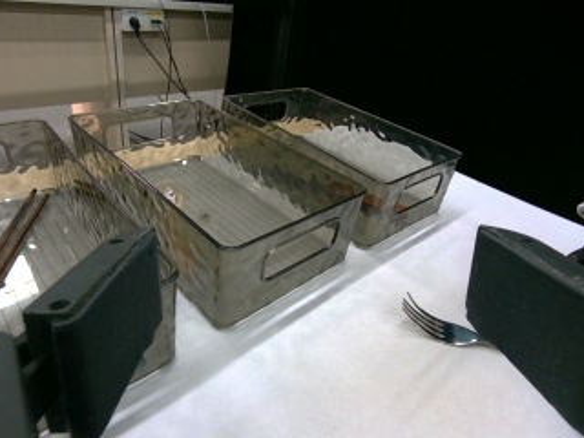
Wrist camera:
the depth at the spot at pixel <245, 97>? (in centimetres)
roughly 53.1 cm
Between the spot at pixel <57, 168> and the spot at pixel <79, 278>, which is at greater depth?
the spot at pixel <57, 168>
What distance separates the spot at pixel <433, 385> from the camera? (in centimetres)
roughly 27.4 cm
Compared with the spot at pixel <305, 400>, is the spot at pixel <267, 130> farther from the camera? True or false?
true
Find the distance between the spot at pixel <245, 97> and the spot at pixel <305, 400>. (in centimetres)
roughly 40.3 cm
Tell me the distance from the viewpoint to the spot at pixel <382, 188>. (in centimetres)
roughly 35.8 cm
